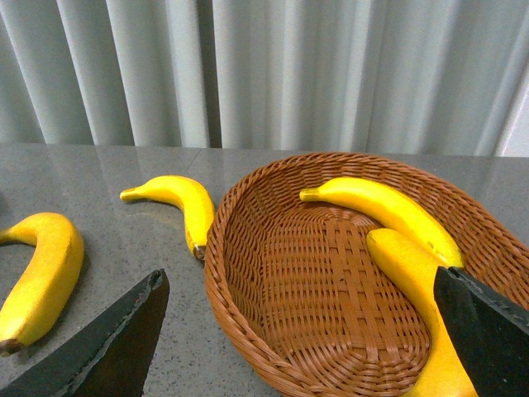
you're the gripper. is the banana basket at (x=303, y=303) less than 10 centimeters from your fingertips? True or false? false
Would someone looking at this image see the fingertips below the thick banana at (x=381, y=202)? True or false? True.
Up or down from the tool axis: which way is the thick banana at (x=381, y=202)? Down.
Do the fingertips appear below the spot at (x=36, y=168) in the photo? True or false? True.
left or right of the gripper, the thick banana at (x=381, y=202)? Right!
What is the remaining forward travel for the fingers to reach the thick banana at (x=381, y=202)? Roughly 0.244 meters.
